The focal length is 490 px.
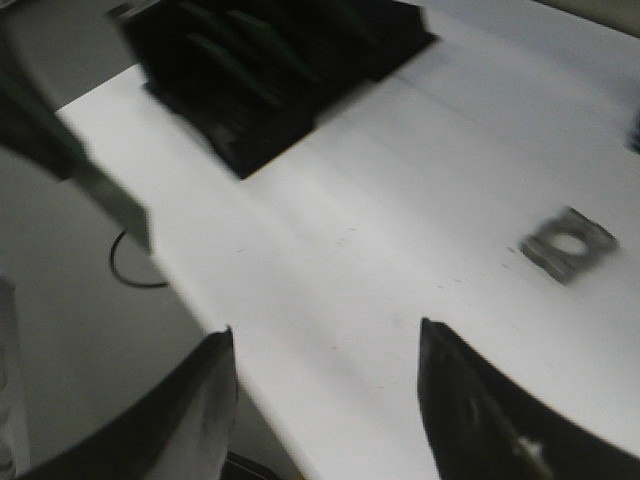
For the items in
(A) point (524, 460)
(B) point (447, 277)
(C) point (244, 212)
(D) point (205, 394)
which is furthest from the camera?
(C) point (244, 212)

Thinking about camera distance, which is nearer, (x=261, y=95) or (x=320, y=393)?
(x=320, y=393)

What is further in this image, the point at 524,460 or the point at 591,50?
the point at 591,50

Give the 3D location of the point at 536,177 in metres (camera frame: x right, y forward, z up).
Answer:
(0.180, 0.406, 0.042)

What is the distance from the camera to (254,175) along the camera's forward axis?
0.46 metres

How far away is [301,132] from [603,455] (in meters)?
0.43

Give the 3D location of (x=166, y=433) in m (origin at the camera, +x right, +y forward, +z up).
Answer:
(-0.022, 0.073, -0.030)

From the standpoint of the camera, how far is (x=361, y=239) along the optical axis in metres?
0.40

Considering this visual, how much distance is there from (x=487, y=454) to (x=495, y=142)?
0.40 meters

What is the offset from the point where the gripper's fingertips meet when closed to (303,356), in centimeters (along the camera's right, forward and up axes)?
(-1.3, 23.2, -5.9)

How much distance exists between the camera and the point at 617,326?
32.6cm

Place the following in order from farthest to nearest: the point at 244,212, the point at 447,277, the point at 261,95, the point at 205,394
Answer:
the point at 261,95
the point at 244,212
the point at 447,277
the point at 205,394

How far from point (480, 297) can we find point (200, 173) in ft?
0.91

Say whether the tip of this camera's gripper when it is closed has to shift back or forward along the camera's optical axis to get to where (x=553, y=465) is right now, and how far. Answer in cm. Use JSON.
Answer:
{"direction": "back", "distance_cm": 5.5}

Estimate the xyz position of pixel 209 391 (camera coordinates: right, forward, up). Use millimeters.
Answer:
(-20, 93, -30)

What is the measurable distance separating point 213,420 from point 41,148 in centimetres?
14.0

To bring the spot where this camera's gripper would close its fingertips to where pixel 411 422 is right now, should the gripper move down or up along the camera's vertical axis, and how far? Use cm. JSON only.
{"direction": "down", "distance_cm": 9.0}

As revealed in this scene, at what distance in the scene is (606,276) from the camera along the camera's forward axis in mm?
347

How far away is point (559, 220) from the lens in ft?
1.21

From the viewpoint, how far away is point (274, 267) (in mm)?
396

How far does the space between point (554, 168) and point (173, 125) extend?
0.37 meters

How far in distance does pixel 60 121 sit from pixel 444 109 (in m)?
0.36

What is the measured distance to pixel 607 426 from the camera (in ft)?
0.96

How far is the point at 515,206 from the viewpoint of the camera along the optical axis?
394 millimetres

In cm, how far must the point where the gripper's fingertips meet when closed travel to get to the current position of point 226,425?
2.7

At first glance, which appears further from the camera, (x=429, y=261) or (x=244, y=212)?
(x=244, y=212)

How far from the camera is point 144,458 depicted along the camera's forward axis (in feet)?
0.22
